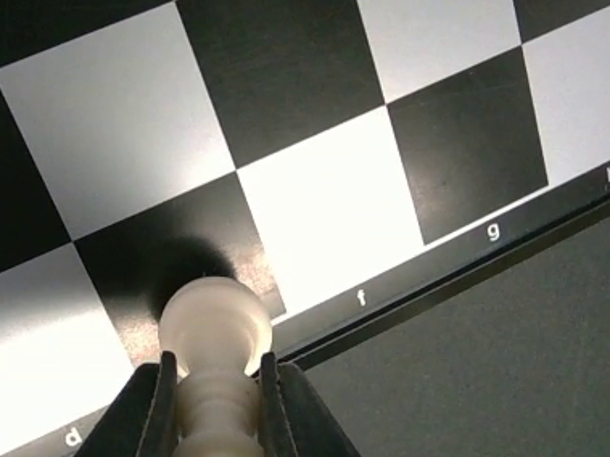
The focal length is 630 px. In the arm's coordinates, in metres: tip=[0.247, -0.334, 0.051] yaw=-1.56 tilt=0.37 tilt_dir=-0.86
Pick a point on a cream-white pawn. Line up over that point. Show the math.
Cream-white pawn: at (216, 325)
Spot straight below the gripper: (220, 396)
Gap right in the image ≈ 0.002 m
Gap up in the image ≈ 0.006 m
Image right, in the arm's axes = (cos(yaw), sin(yaw)) = (cos(-1.56), sin(-1.56)) = (0.011, -1.000)
Image up, in the arm's axes = (-sin(yaw), cos(yaw)) = (1.000, 0.011)
Move = gap right * image right + gap up * image up = 0.002 * (0.011, -1.000) + 0.006 * (1.000, 0.011) = (0.006, -0.002) m
New position = tip + move = (0.247, -0.334) + (0.006, -0.002) = (0.253, -0.336) m
Distance to move = sqrt(0.006^2 + (-0.002)^2) = 0.006 m
Lined up before moving (within 0.02 m)? 0.006 < 0.02, so yes
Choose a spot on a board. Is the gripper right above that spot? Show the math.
Board: at (61, 53)
Spot straight below the gripper: (220, 396)
Gap right in the image ≈ -0.020 m
Gap up in the image ≈ 0.050 m
Image right, in the arm's axes = (cos(yaw), sin(yaw)) = (cos(-1.56), sin(-1.56)) = (0.011, -1.000)
Image up, in the arm's axes = (-sin(yaw), cos(yaw)) = (1.000, 0.011)
Move = gap right * image right + gap up * image up = -0.020 * (0.011, -1.000) + 0.050 * (1.000, 0.011) = (0.050, 0.021) m
New position = tip + move = (0.247, -0.334) + (0.050, 0.021) = (0.297, -0.313) m
Distance to move = sqrt(0.050^2 + 0.021^2) = 0.054 m
Lined up (within 0.02 m)? 0.054 >= 0.02, so no
